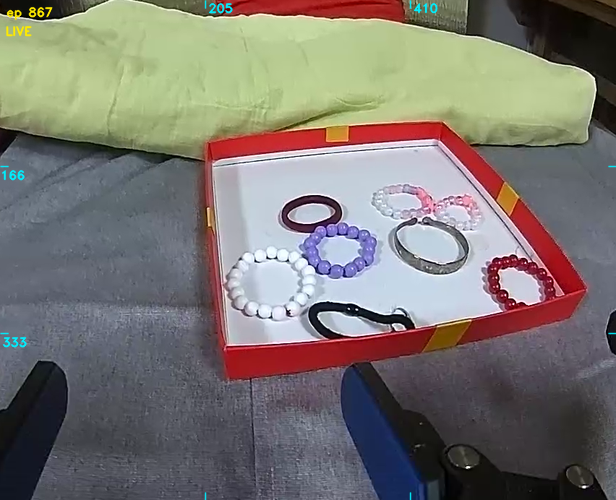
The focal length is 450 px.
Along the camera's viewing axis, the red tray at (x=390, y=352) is 0.265 metres out.
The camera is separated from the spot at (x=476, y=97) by 0.486 metres.
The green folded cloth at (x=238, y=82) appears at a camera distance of 0.442 metres.
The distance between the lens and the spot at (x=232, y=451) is 0.219 metres.
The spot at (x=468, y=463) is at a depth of 0.078 metres.
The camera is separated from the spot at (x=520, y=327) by 0.286 metres.
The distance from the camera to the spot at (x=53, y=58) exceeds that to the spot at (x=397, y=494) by 0.295 metres.
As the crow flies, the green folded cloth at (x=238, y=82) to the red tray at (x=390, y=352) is 0.321 metres.
